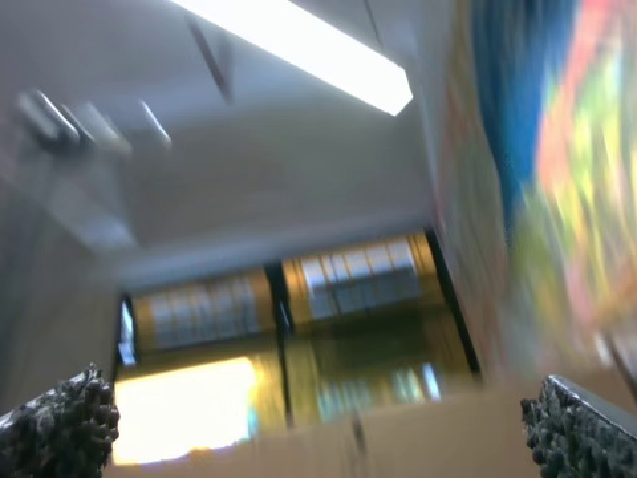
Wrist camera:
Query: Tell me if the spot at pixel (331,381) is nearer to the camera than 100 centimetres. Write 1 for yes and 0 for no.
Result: 0
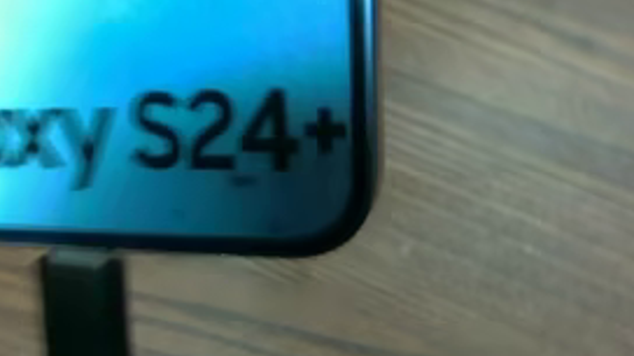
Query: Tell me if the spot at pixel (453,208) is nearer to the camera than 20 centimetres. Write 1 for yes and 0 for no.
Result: 0
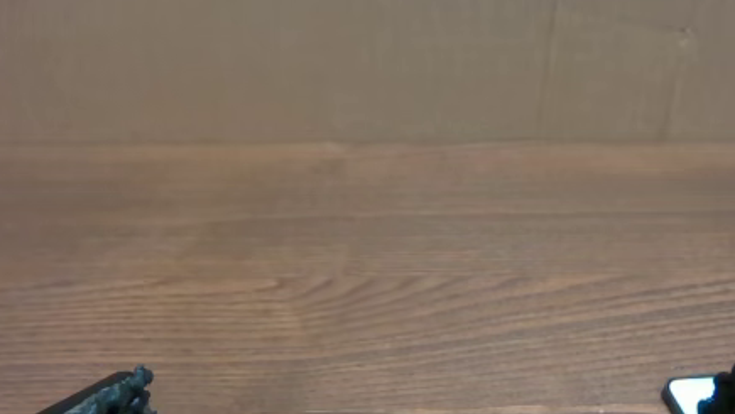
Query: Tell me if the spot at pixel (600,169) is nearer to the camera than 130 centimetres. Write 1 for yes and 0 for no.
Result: 1
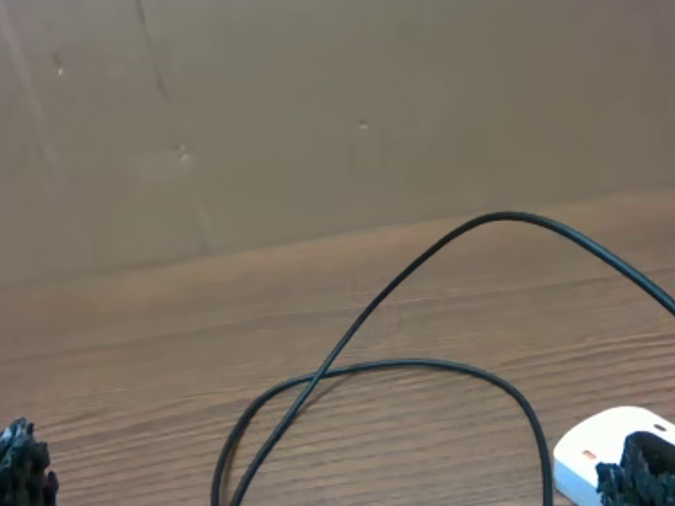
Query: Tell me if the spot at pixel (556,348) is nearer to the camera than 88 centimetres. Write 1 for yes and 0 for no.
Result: 1
